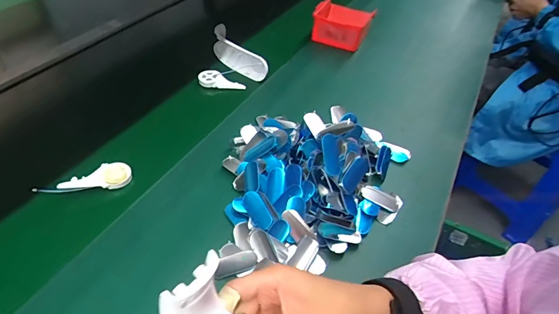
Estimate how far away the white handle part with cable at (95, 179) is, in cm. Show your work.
Opposite edges: (31, 189), (130, 182)
True size ≈ 14.5 cm
Size in the image = √((130 - 31)² + (189 - 182)²) = 99 px
Focal length ≈ 360 px
Distance = focal length × true size / size in the image = 360 × 14.5 / 99 = 52.7 cm
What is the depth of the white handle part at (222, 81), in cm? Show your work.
Opposite edges: (198, 82), (245, 85)
True size ≈ 9.6 cm
Size in the image = √((245 - 198)² + (85 - 82)²) = 47 px
Distance = focal length × true size / size in the image = 360 × 9.6 / 47 = 73.5 cm
